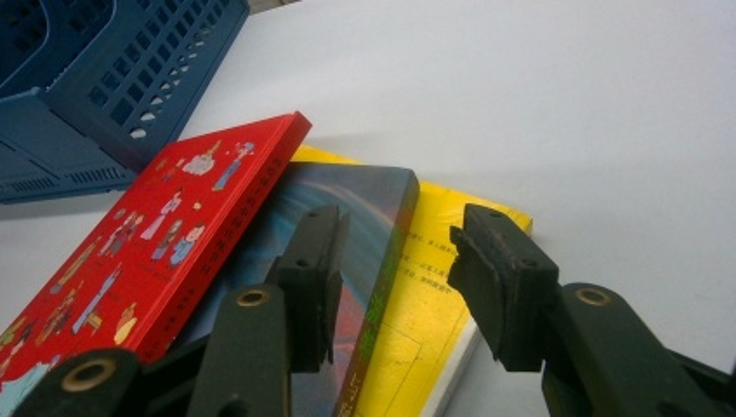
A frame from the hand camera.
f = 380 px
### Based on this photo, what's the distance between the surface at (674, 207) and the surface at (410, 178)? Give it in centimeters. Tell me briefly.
From the surface at (674, 207) to the surface at (410, 178) it is 11.2cm.

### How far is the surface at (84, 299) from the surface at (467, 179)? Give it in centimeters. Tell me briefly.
The Euclidean distance from the surface at (84, 299) to the surface at (467, 179) measures 21.1cm.

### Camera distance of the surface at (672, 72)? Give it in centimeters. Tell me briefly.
Looking through the camera, the surface at (672, 72) is about 19.6cm away.

